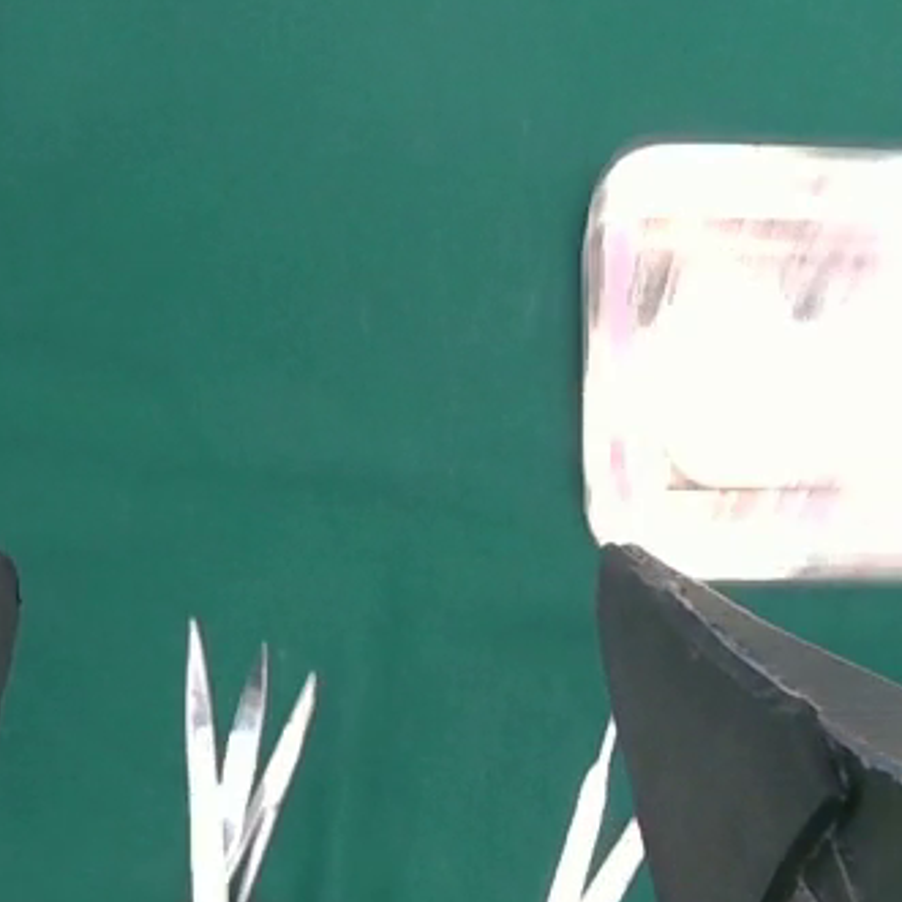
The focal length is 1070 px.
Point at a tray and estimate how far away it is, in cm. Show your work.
Position in the image: (878, 366)
Edge pixels: (882, 151), (882, 579)
Apparent span = 579 − 151 = 428 px
Physical span ≈ 17.6 cm
Distance from the camera = focal length × physical span ÷ apparent span = 1070 × 17.6 ÷ 428 = 44.0 cm
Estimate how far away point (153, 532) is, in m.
0.41
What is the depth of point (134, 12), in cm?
41.9
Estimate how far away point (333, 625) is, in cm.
41.1
